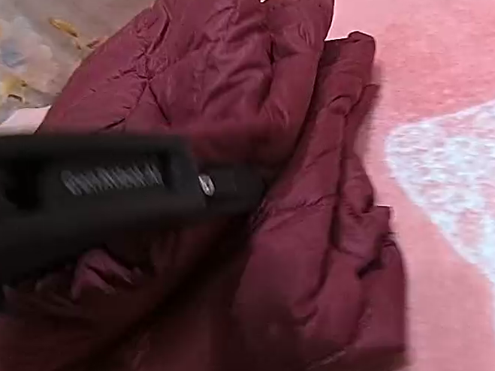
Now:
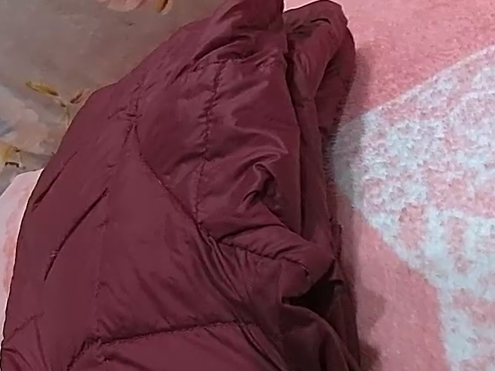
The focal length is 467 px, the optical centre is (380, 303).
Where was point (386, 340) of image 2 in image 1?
[444, 317]
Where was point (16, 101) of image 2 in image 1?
[33, 35]
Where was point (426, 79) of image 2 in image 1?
[483, 103]
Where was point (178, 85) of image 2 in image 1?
moved
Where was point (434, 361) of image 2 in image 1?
[489, 340]
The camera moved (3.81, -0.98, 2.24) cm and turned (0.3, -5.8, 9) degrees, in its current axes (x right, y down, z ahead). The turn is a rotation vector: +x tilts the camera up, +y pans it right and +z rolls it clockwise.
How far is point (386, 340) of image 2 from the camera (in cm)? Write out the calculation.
Match in image 1: (444, 317)
Lens distortion: small
Without the rotation = (444, 317) rotated by (-0.3, 5.8, -9) degrees = (494, 306)
Parallax in x = 494 - 386 = 108 px
Pixels from centre = 494 - 380 = 114 px
Depth = (focal length * move right - pixels from centre * move ahead) / parallax = (467 * 3.81 - 114 * 2.24) / 108 = (1779.27 - 255.36) / 108 = 1523.91 / 108 = 14.1 cm
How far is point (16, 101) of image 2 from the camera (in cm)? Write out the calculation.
Match in image 1: (33, 35)
Lens distortion: too large to triangulate
Depth by eye ≈ 60.4 cm
